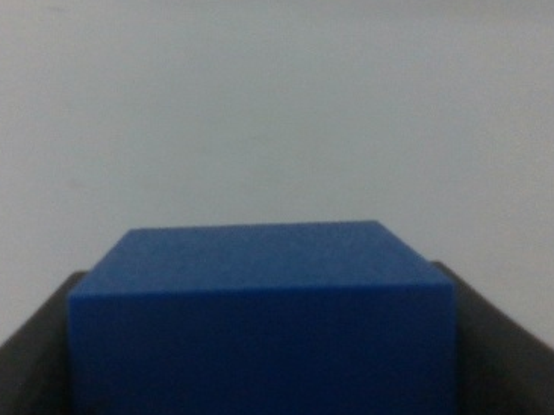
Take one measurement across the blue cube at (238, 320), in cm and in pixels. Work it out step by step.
Real size ~ 5.3 cm
Endpoints: (68, 320), (454, 320)
Size in the image = 454 - 68 = 386 px
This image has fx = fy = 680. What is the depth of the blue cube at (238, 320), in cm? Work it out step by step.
Distance = focal length * real size / size in the image = 680 * 5.3 / 386 = 9.3 cm
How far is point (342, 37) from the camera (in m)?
0.282
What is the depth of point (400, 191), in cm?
27.9
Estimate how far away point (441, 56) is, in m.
0.284
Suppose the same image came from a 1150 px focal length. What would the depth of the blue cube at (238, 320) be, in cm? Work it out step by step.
Distance = focal length * real size / size in the image = 1150 * 5.3 / 386 = 15.8 cm
